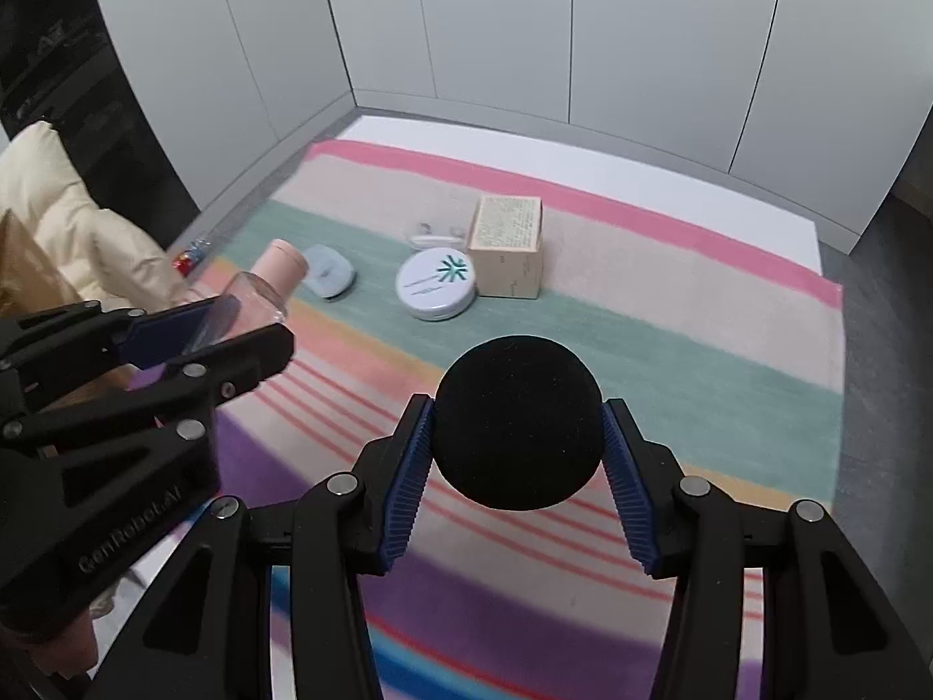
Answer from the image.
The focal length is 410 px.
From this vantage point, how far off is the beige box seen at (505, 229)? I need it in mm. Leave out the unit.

254

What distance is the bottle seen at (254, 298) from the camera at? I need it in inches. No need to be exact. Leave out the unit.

5

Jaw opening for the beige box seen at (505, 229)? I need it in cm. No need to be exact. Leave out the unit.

4

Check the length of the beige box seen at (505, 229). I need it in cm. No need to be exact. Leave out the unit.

7

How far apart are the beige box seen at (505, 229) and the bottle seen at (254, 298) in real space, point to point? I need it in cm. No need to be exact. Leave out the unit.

16

